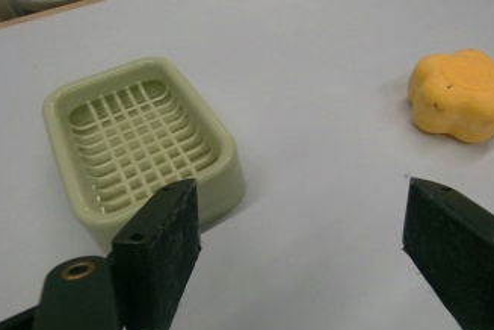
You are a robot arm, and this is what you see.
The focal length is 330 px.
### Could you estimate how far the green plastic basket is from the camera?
20.2 centimetres

